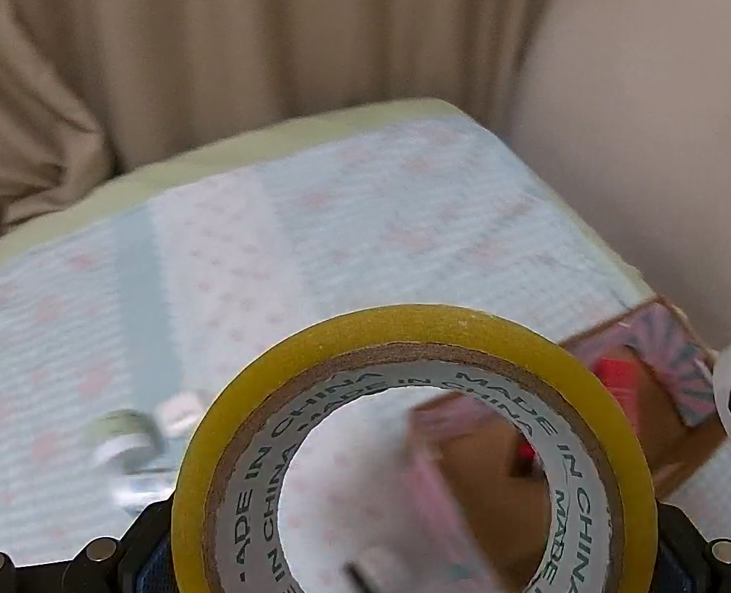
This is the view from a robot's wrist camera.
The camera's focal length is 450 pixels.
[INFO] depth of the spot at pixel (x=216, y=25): 622 millimetres
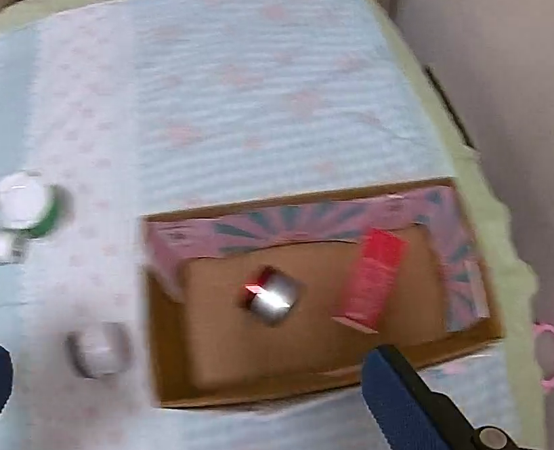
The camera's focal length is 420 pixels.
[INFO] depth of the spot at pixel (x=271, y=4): 638 millimetres
